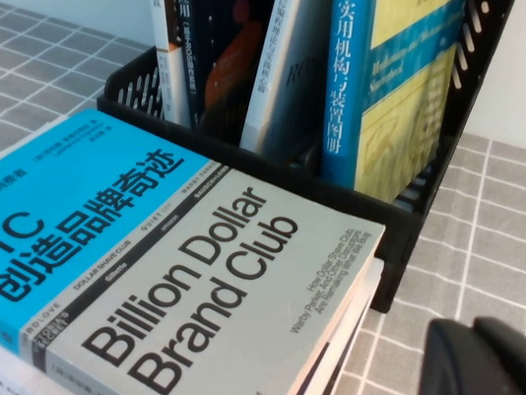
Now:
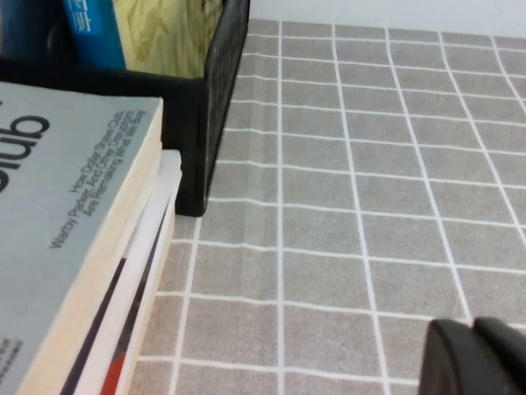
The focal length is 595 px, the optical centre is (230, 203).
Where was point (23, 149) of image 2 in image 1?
[277, 244]
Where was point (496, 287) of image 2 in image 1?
out of view
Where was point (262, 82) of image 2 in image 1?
[462, 197]
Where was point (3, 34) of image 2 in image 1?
[267, 134]
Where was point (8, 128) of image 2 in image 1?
[268, 224]
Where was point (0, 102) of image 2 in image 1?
[265, 201]
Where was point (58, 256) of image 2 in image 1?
[295, 339]
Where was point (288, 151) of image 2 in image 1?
[473, 272]
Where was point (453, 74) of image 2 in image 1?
out of view
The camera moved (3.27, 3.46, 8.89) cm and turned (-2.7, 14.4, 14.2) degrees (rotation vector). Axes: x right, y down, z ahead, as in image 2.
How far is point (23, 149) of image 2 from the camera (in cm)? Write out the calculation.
Match in image 1: (277, 244)
Lens distortion: small
Corrected for the turn = (277, 244) rotated by (2.7, -14.4, -14.2) degrees = (133, 222)
Shift in x = 133 − 23 = 110 px
Pixels from centre = 133 − 230 = -97 px
Depth = (focal length × move right − pixels from centre × move ahead) / shift = (595 × 3.27 − (-97) × 8.89) / 110 = (1945.65 − (-862.33)) / 110 = 2807.98 / 110 = 25.5 cm
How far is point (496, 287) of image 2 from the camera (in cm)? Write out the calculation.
Match in image 1: out of view, so can't triangulate
Depth ≈ 33.9 cm
